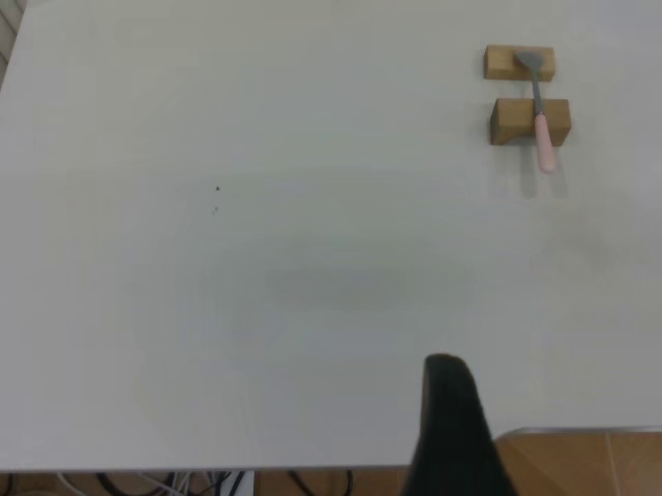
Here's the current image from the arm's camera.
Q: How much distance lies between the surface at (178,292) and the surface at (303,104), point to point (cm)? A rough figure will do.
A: Approximately 22 cm
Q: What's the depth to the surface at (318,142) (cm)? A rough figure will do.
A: Approximately 58 cm
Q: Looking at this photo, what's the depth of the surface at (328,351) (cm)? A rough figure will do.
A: Approximately 49 cm
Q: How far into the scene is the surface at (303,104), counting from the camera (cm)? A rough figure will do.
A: Approximately 60 cm
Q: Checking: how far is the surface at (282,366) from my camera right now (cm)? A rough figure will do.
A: Approximately 49 cm
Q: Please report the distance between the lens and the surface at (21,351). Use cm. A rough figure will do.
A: Approximately 50 cm
